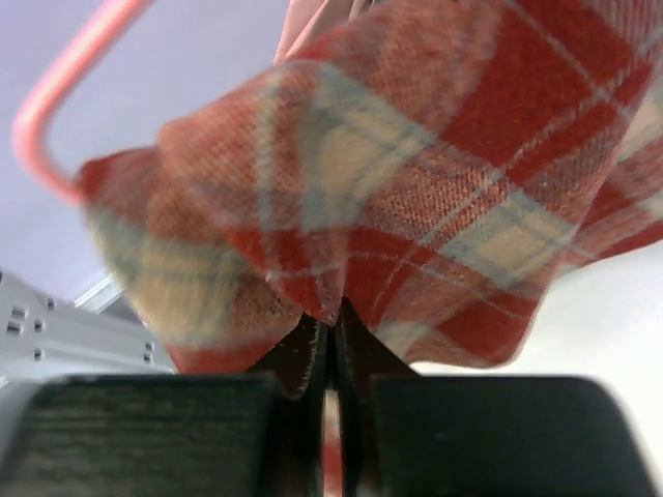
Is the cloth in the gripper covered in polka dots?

No, it has a plaid pattern.

Depth to the point at (435, 176), please. Use centimetres. A rough figure will do.

13 centimetres.

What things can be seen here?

A plaid cloth, black gripper fingers, a curved pink bar, and a white object with holes in it.

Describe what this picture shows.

A dark gripper is pinching a red and cream plaid cloth, with a curved pink bar and a white perforated surface off to the left.

